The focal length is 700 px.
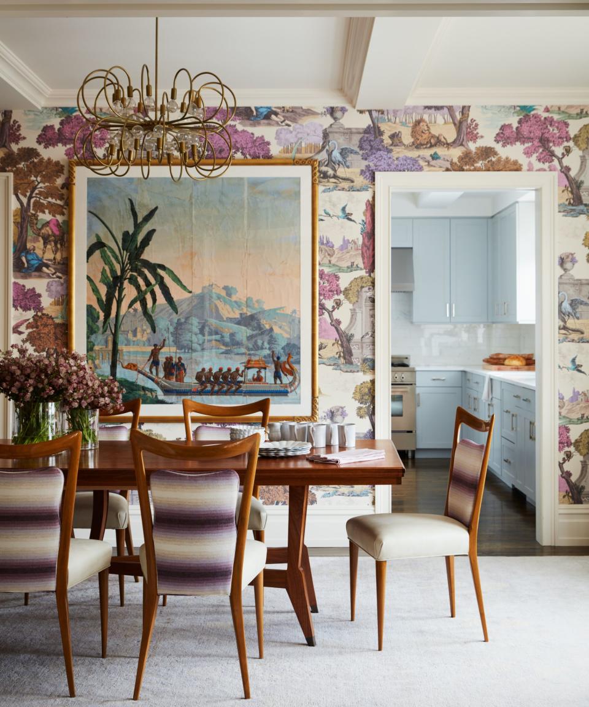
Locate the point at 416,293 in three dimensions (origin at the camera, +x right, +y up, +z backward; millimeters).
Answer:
(1336, 656, -7641)

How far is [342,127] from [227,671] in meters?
3.25

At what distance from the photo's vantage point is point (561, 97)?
4398 mm

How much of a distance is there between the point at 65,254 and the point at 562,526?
362cm

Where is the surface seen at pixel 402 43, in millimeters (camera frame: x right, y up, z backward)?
(523, 1499, -3365)

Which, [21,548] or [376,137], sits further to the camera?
[376,137]

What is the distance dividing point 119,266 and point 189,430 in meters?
1.31

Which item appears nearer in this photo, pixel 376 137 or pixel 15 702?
pixel 15 702

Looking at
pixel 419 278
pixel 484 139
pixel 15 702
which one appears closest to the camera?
pixel 15 702

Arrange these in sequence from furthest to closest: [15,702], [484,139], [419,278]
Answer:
[419,278]
[484,139]
[15,702]

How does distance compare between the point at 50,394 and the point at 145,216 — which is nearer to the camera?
the point at 50,394

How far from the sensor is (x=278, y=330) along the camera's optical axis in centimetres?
446

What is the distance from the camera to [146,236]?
4.45 metres

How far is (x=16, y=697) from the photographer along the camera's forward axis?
2.44 metres

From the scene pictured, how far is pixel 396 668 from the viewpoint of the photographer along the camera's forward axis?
2.68 meters

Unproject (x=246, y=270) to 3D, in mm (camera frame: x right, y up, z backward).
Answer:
(-305, 533, -4461)

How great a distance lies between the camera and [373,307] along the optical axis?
14.7 feet

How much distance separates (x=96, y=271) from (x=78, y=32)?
1431 millimetres

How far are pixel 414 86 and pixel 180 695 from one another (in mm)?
3401

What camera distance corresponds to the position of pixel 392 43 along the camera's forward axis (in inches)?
133

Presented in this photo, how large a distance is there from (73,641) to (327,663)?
1.09 meters

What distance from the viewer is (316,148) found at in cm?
445

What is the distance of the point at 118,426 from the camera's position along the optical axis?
3.71m
